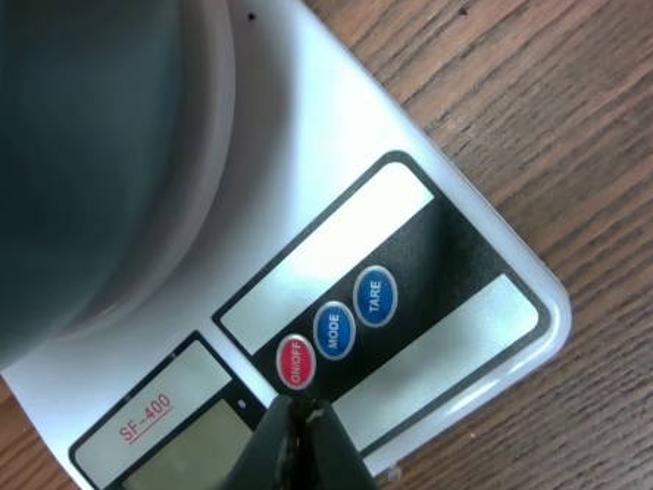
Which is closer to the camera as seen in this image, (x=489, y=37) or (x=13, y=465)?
(x=489, y=37)

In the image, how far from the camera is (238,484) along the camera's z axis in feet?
0.20

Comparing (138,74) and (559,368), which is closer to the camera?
(138,74)

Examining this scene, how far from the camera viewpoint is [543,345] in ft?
0.38

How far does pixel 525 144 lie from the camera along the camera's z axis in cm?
12.6

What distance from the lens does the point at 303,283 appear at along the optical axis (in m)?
0.12

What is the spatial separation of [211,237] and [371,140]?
0.164 feet

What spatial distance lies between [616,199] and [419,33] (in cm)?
6.7

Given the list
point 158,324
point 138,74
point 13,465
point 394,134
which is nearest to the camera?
point 138,74

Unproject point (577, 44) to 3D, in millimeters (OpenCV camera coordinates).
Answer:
(62, -50, 121)

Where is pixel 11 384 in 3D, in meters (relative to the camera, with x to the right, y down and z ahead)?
(-0.107, 0.047, 0.155)

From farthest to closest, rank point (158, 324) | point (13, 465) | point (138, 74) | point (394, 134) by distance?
point (13, 465) → point (158, 324) → point (394, 134) → point (138, 74)

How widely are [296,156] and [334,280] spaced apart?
0.03m

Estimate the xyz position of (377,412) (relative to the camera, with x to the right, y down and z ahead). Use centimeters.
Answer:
(1.3, 4.4, 12.6)

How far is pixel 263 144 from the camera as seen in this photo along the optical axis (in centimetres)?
12.4

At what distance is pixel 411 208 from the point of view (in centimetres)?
11.6

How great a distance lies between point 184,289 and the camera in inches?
5.24

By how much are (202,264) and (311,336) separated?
0.04 m

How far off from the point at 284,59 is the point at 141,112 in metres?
0.05

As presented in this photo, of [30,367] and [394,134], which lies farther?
[30,367]

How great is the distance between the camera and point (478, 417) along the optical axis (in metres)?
0.13

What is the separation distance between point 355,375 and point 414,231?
4.1cm

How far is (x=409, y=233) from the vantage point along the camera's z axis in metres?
0.12
